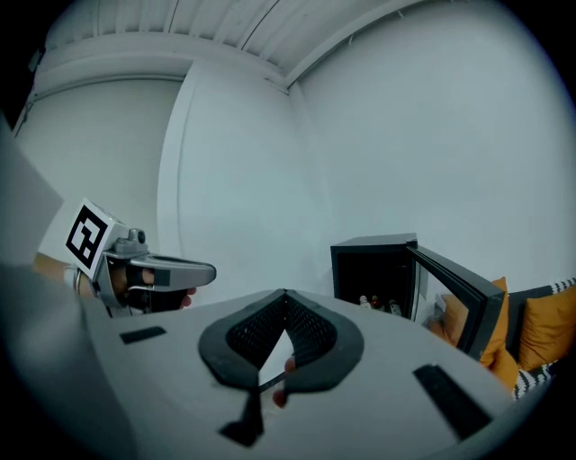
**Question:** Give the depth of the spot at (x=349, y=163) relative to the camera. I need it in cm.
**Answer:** I'd estimate 86.6 centimeters.

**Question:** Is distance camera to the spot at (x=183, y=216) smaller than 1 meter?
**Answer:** Yes.

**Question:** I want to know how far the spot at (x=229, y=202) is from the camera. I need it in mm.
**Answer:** That's 696 millimeters.

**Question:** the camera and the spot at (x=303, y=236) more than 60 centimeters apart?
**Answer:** Yes.

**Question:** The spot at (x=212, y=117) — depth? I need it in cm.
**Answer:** Depth: 66.1 centimeters.

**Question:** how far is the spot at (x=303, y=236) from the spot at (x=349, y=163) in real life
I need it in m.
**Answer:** 0.629 meters

